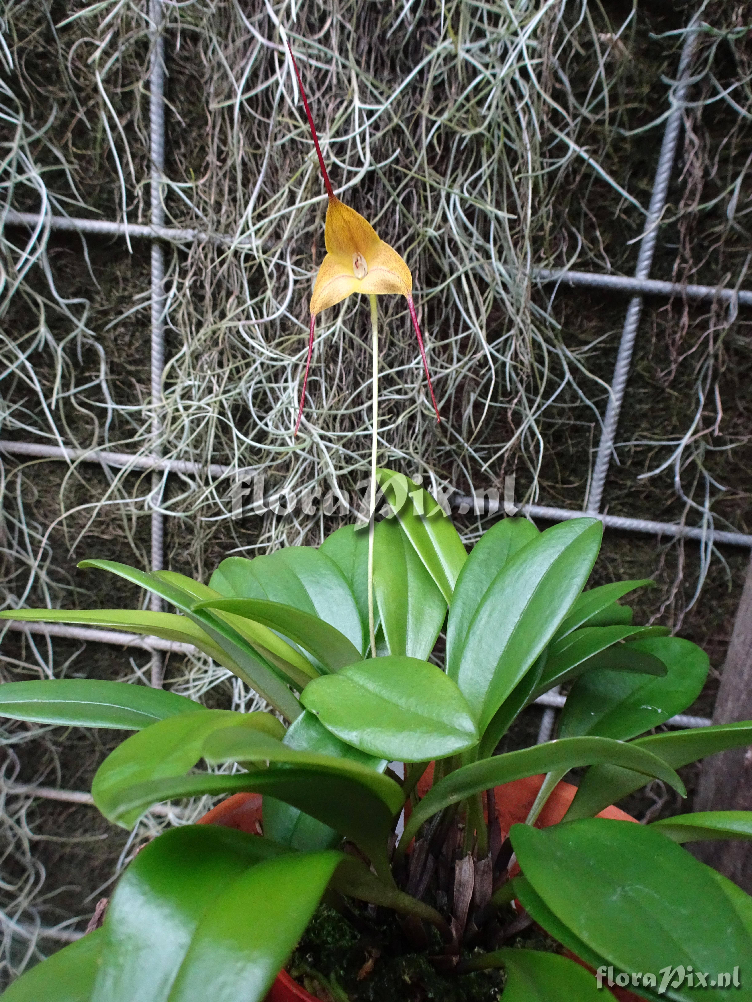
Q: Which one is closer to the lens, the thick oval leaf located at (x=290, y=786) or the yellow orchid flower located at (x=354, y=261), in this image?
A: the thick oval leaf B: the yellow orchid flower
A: A
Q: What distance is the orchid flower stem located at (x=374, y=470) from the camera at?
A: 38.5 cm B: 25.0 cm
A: B
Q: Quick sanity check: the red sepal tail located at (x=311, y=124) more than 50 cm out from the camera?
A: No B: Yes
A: A
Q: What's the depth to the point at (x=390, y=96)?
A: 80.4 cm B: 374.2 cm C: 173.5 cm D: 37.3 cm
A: D
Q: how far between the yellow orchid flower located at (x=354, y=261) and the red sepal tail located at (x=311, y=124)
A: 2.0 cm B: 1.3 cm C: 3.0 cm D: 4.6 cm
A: D
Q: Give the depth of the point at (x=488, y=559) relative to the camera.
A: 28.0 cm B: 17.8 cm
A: A
